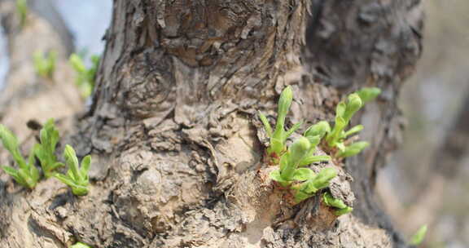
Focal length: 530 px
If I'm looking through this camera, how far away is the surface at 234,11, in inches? 9.1 inches
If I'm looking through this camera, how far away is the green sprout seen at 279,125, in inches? 8.7 inches
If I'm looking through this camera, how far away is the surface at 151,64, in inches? 10.0 inches
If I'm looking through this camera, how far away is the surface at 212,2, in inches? 9.1 inches
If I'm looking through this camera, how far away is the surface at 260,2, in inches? 9.1 inches
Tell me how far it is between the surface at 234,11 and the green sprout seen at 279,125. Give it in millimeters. 55 millimeters
